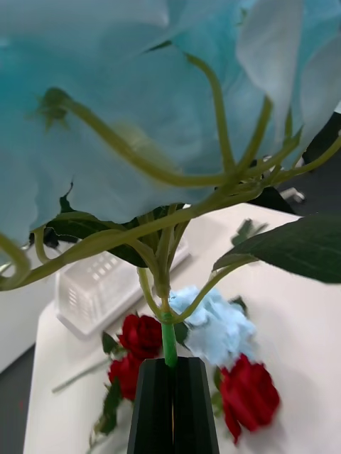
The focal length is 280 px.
Query: Which side of the red flower seen at <127, 371> is the midpoint between the red flower seen at <127, 371> and the blue bloom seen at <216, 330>, right or left?
Result: Right
Query: In a left-right mirrored copy of the photo, which side of the red flower seen at <127, 371> is the red rose seen at <250, 396> on, right or left?
Result: Left
Query: Which would a lidar pulse from the camera bounce back from sooner: the red flower seen at <127, 371> or the red rose seen at <250, 396>?
Result: The red rose
Query: If someone wrongly assumed the red flower seen at <127, 371> and the red rose seen at <250, 396> were equally far from the camera, would they underestimate or overestimate how big the red flower seen at <127, 371> is compared with the red rose seen at <250, 396>?
Result: Underestimate
